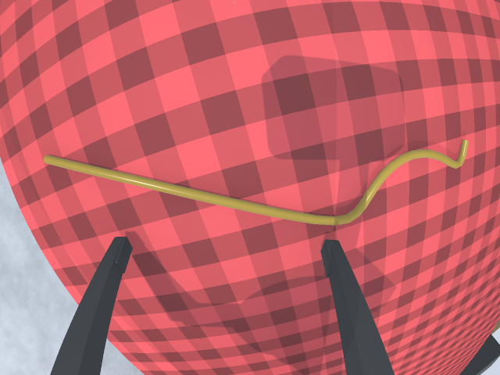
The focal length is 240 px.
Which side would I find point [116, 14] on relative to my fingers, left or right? Left.
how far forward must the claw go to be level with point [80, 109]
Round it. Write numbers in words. Three centimetres.
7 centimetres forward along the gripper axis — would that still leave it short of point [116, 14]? No.
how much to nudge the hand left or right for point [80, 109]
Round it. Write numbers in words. Left: eight centimetres.
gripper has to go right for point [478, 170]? Yes.
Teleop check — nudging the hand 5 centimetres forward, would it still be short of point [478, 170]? No.
